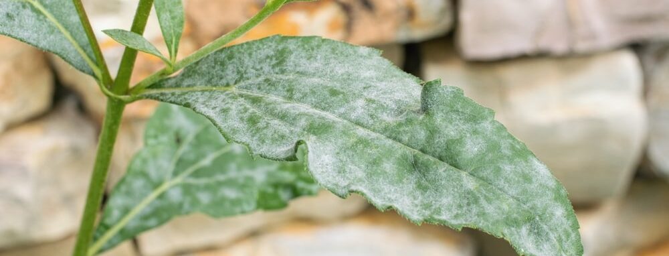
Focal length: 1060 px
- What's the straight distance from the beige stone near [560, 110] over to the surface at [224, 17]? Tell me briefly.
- approx 0.249m
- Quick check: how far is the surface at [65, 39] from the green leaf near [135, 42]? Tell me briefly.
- About 0.038m.
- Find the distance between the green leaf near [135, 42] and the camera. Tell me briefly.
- The depth is 0.270m.
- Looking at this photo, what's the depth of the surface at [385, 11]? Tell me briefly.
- The camera is 0.666m from the surface at [385, 11].
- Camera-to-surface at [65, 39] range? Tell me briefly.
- Somewhere near 0.299m.
